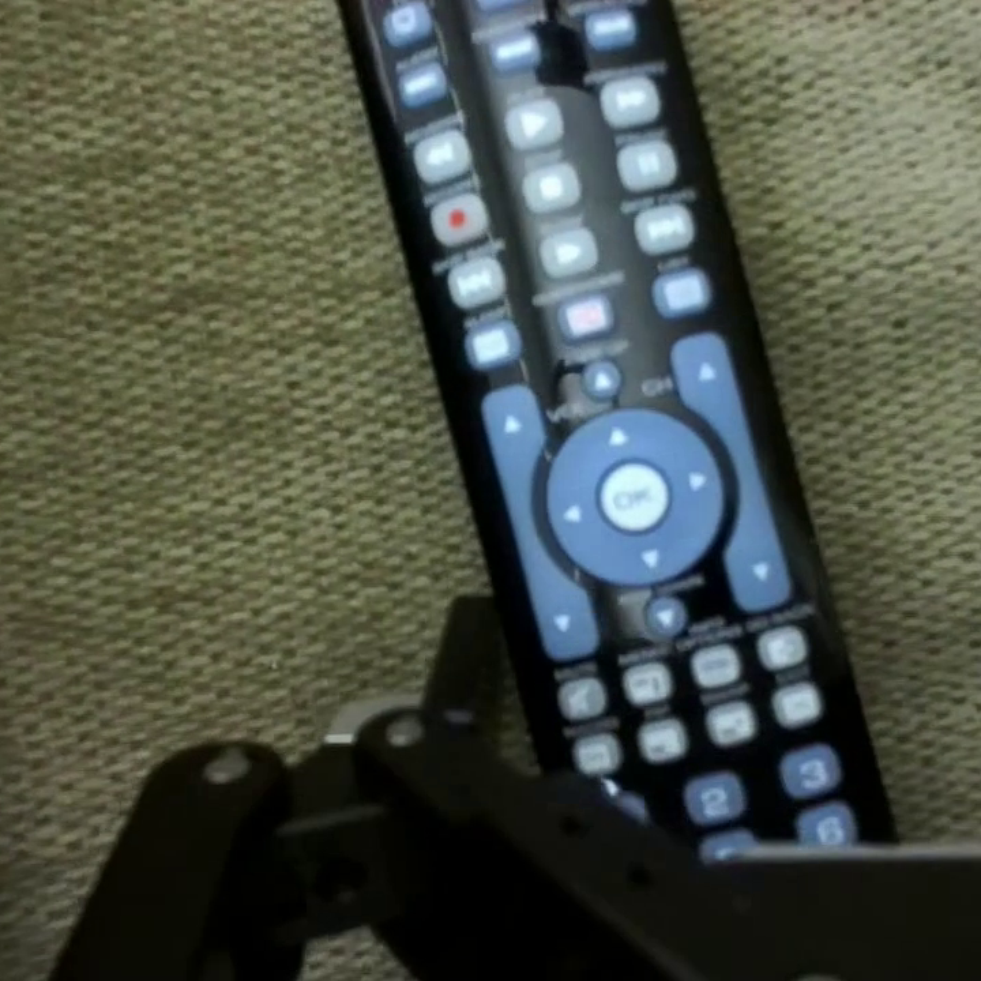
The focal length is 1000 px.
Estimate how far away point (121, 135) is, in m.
0.15
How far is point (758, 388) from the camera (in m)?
0.13
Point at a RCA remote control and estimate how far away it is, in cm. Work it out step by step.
Location: (533, 106)
Endpoints: (461, 461), (770, 377)
Span in the image = √((770 - 461)² + (461 - 377)²) = 320 px
Physical span ≈ 4.2 cm
Distance = focal length · physical span / span in the image = 1000 · 4.2 / 320 = 13.1 cm
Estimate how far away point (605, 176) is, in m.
0.13
